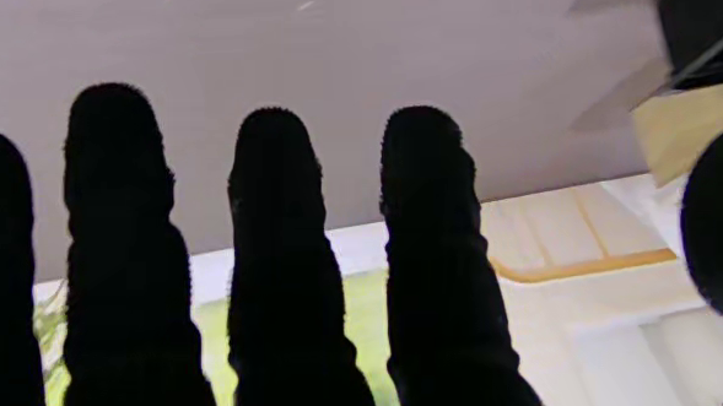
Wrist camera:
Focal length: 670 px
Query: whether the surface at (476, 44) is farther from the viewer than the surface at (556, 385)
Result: No.
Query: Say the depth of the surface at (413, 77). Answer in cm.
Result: 29.1
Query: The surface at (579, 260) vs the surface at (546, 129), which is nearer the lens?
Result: surface at (546, 129)
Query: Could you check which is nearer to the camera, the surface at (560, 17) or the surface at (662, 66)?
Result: surface at (560, 17)
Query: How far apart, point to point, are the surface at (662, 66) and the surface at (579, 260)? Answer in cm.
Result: 23.5
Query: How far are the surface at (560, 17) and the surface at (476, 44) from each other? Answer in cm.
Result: 3.4
